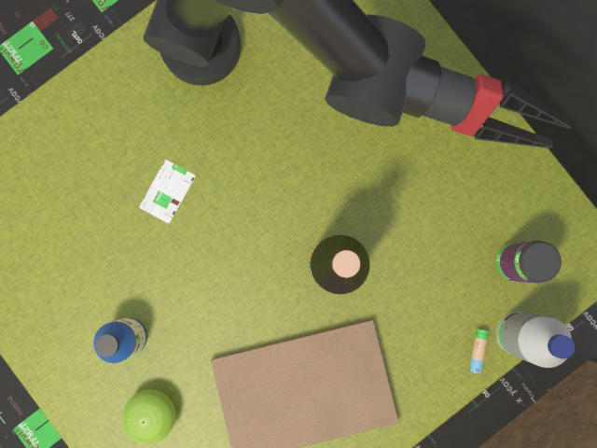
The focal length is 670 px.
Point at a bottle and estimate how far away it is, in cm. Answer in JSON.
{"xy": [119, 340], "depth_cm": 93.7}
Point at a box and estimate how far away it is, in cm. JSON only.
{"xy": [305, 389], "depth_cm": 101.5}
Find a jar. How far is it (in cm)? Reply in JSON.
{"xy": [529, 261], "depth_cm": 92.9}
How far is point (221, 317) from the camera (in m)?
1.043
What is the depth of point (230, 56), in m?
1.034
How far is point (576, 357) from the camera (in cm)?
170.4
